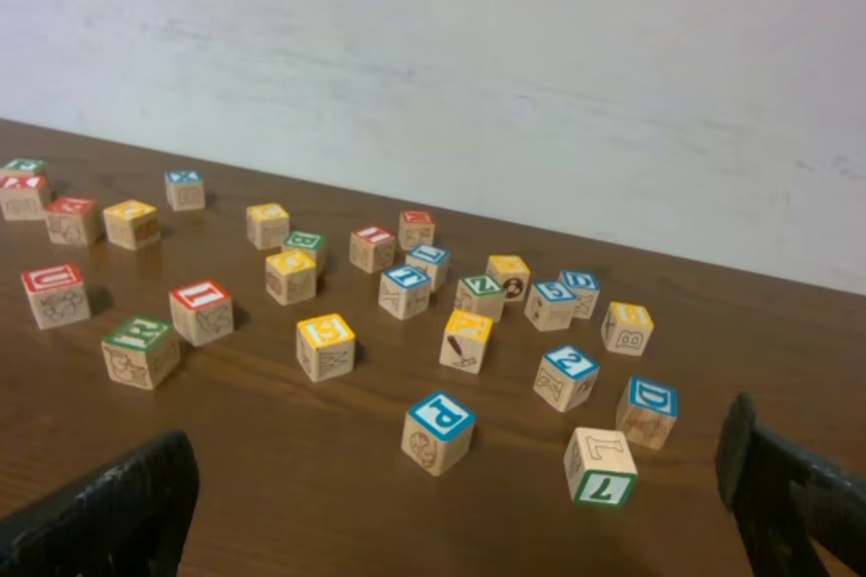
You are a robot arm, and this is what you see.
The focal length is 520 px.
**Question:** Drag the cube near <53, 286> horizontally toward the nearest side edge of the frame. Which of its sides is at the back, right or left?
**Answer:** Right.

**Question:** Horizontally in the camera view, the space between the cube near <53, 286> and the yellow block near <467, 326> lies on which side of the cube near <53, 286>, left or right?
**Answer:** Right.

